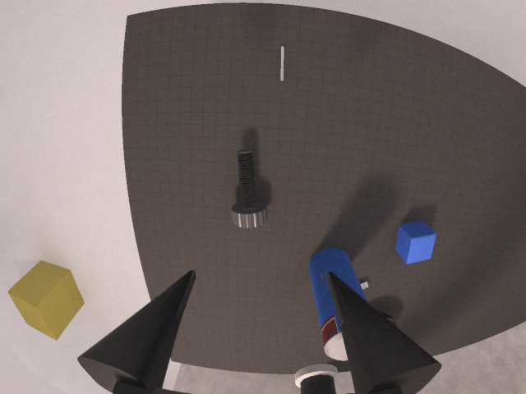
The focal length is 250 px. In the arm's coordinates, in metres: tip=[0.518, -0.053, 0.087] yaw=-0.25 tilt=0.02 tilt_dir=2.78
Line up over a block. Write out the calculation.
Block: pixel (415, 241)
Going straight down, the gripper lands at: (266, 183)
Error right in the image ≈ 0.177 m
Error up in the image ≈ -0.055 m
Image right, in the arm's axes = (cos(yaw), sin(yaw)) = (cos(-0.25), sin(-0.25)) = (0.969, -0.247)
Image up, in the arm's axes = (-sin(yaw), cos(yaw)) = (0.247, 0.969)
Move = error right × image right + error up × image up = 0.177 × (0.969, -0.247) + (-0.055) × (0.247, 0.969) = (0.158, -0.097) m
New position = tip + move = (0.518, -0.053) + (0.158, -0.097) = (0.676, -0.150) m
Distance to move = √(0.158² + (-0.097)²) = 0.185 m
Lined up already (within 0.02 m)? 0.185 ≥ 0.02, so no
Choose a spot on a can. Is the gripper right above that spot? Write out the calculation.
Can: pixel (323, 299)
Going straight down, the gripper lands at: (266, 183)
Error right in the image ≈ 0.060 m
Error up in the image ≈ -0.092 m
Image right, in the arm's axes = (cos(yaw), sin(yaw)) = (cos(-0.25), sin(-0.25)) = (0.969, -0.247)
Image up, in the arm's axes = (-sin(yaw), cos(yaw)) = (0.247, 0.969)
Move = error right × image right + error up × image up = 0.060 × (0.969, -0.247) + (-0.092) × (0.247, 0.969) = (0.035, -0.104) m
New position = tip + move = (0.518, -0.053) + (0.035, -0.104) = (0.553, -0.157) m
Distance to move = √(0.035² + (-0.104)²) = 0.110 m
Lined up (within 0.02 m)? 0.110 ≥ 0.02, so no
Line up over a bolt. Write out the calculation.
Bolt: pixel (248, 207)
Going straight down, the gripper lands at: (266, 183)
Error right in the image ≈ -0.017 m
Error up in the image ≈ -0.018 m
Image right, in the arm's axes = (cos(yaw), sin(yaw)) = (cos(-0.25), sin(-0.25)) = (0.969, -0.247)
Image up, in the arm's axes = (-sin(yaw), cos(yaw)) = (0.247, 0.969)
Move = error right × image right + error up × image up = -0.017 × (0.969, -0.247) + (-0.018) × (0.247, 0.969) = (-0.021, -0.013) m
New position = tip + move = (0.518, -0.053) + (-0.021, -0.013) = (0.497, -0.066) m
Distance to move = √((-0.021)² + (-0.013)²) = 0.025 m
Lined up already (within 0.02 m)? 0.025 ≥ 0.02, so no
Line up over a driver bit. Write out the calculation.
Driver bit: pixel (282, 63)
Going straight down, the gripper lands at: (266, 183)
Error right in the image ≈ 0.014 m
Error up in the image ≈ 0.126 m
Image right, in the arm's axes = (cos(yaw), sin(yaw)) = (cos(-0.25), sin(-0.25)) = (0.969, -0.247)
Image up, in the arm's axes = (-sin(yaw), cos(yaw)) = (0.247, 0.969)
Move = error right × image right + error up × image up = 0.014 × (0.969, -0.247) + 0.126 × (0.247, 0.969) = (0.045, 0.119) m
New position = tip + move = (0.518, -0.053) + (0.045, 0.119) = (0.563, 0.066) m
Distance to move = √(0.045² + 0.119²) = 0.127 m
Lined up already (within 0.02 m)? 0.127 ≥ 0.02, so no
